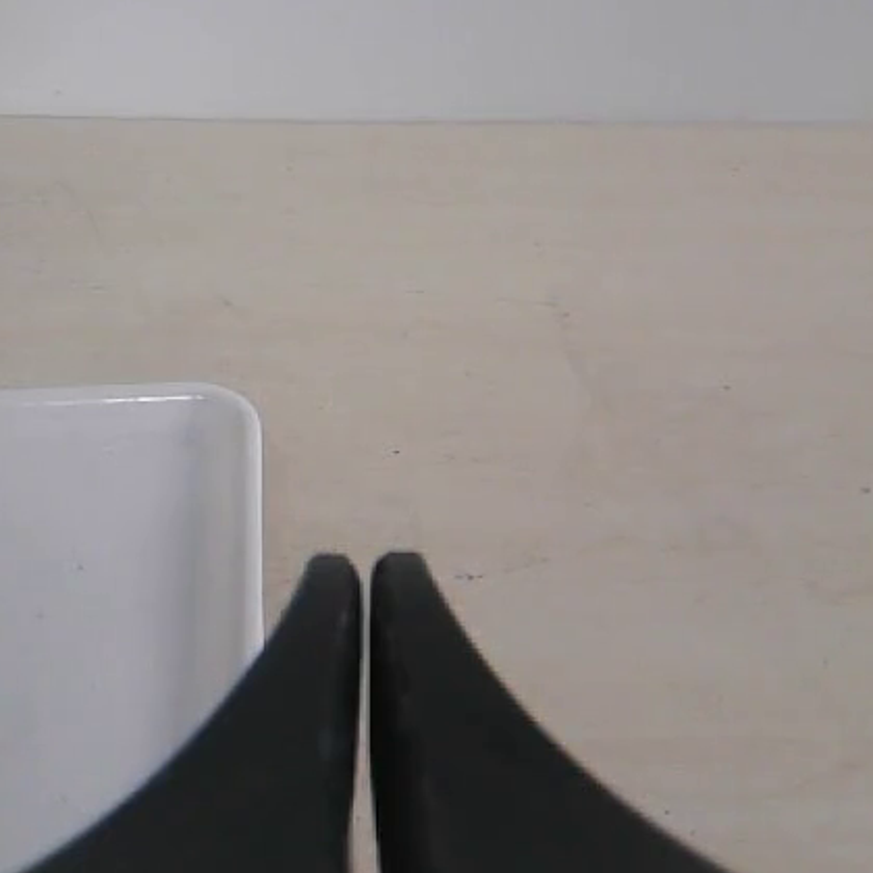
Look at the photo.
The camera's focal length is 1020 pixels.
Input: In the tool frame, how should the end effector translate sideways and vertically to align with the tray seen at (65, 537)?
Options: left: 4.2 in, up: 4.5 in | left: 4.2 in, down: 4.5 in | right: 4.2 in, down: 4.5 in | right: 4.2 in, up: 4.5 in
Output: left: 4.2 in, down: 4.5 in
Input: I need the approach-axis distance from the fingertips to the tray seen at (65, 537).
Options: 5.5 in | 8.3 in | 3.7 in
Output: 8.3 in
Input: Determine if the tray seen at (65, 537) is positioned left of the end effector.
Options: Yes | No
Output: Yes
